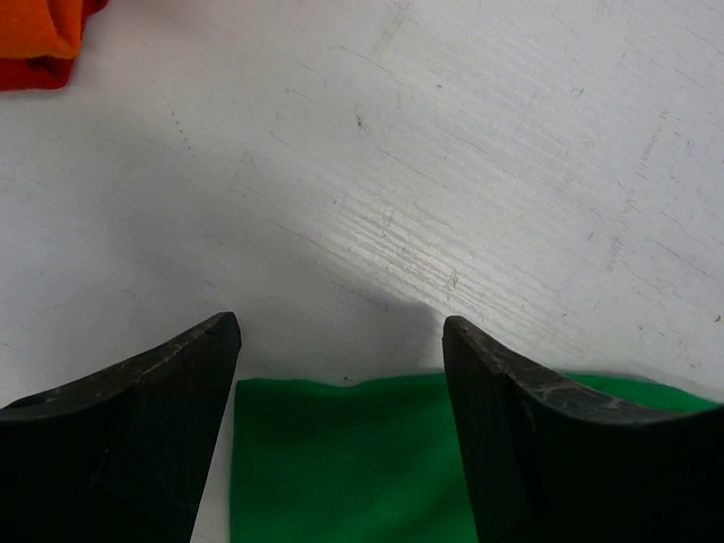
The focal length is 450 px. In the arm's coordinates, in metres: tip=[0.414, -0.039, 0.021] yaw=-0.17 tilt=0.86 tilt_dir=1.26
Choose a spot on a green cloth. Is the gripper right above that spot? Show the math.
Green cloth: at (351, 464)
Spot straight below the gripper: (334, 322)
Gap right in the image: about 0.006 m
Gap up in the image: about -0.053 m
Image right, in the arm's axes = (cos(yaw), sin(yaw)) = (cos(-0.17), sin(-0.17)) = (0.986, -0.169)
Image up, in the arm's axes = (-sin(yaw), cos(yaw)) = (0.169, 0.986)
Move = gap right * image right + gap up * image up = 0.006 * (0.986, -0.169) + (-0.053) * (0.169, 0.986) = (-0.003, -0.053) m
Goal = tip + move = (0.414, -0.039) + (-0.003, -0.053) = (0.411, -0.092) m
Distance to move = sqrt((-0.003)^2 + (-0.053)^2) = 0.053 m
Lined up (within 0.02 m)? 0.053 >= 0.02, so no
